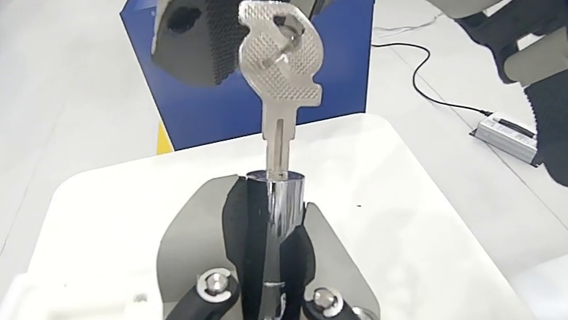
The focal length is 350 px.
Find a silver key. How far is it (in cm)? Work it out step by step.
Pixel: (280, 51)
Endpoints: (280, 2), (280, 179)
Apparent size = 179 - 2 = 177 px
Actual size ~ 5.0 cm
Distance = focal length * actual size / apparent size = 350 * 5.0 / 177 = 9.9 cm
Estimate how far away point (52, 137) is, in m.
1.852
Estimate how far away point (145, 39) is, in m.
0.561
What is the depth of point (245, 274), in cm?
11.0
